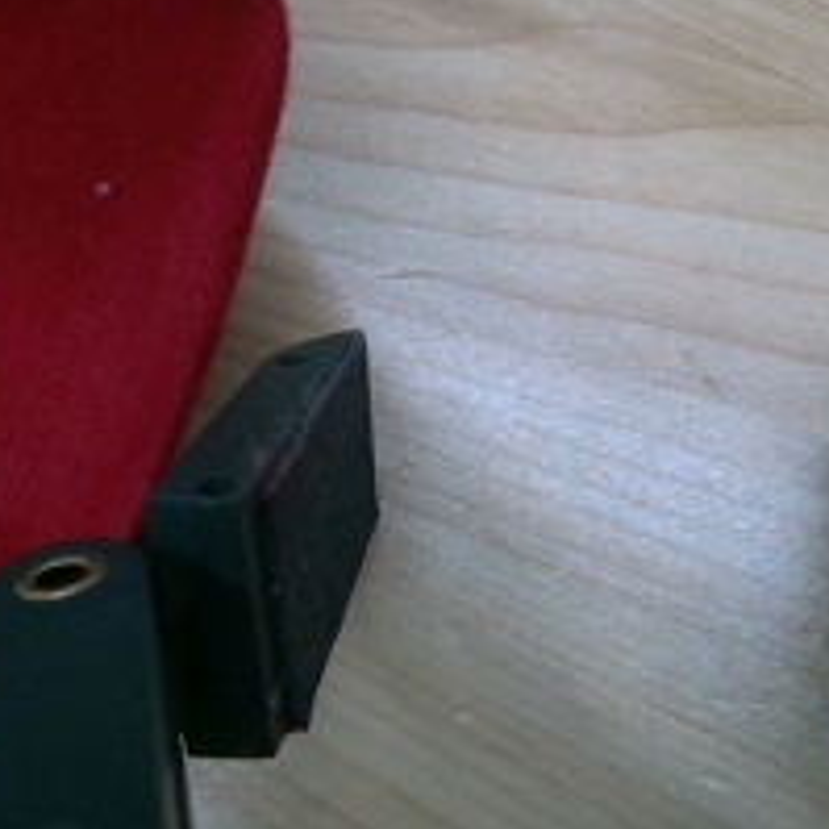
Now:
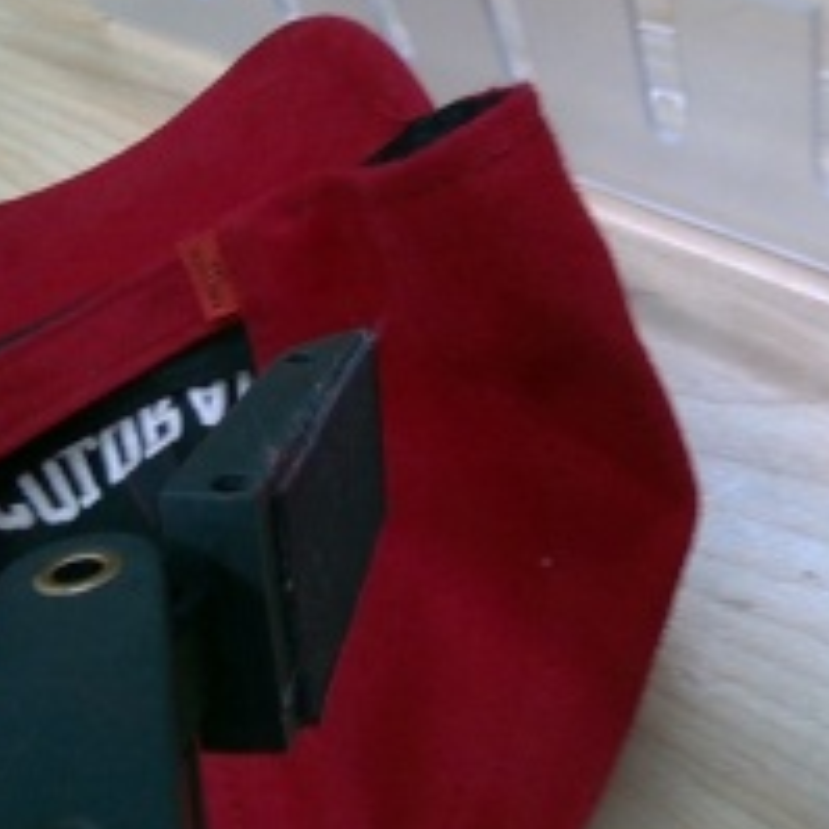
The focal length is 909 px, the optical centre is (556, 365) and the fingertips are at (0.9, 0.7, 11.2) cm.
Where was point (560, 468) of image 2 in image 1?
[131, 69]
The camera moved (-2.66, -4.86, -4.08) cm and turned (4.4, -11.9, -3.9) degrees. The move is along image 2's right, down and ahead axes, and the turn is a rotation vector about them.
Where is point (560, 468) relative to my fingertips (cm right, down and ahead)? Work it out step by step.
Same point in image 1: (131, 69)
Lens distortion: small
Corrected for the turn = (131, 69) rotated by (-4.4, 11.9, 3.9) degrees = (366, 142)
Disparity in y = 142 - 468 = -326 px
Pixels from centre = 142 - 365 = -223 px
Depth = (focal length * move down - pixels from centre * move ahead) / disparity = (909 * (-4.86) - (-223) * (-4.08)) / (-326) = (-4417.74 - 909.84) / (-326) = -5327.58 / (-326) = 16.3 cm
Right of the camera = (x - centre x) * depth / focal length = (560 - 556) * 16.3 / 909 = 0.1 cm
Down from the camera = (y - centre y) * depth / focal length = (468 - 365) * 16.3 / 909 = 1.8 cm
From the fingertips = (right, down, depth) - fingertips = (0.1, 1.8, 16.3) - (0.9, 0.7, 11.2) = (-0.8, 1.1, 5.1) cm
Would the fingertips close on that exact spot? no
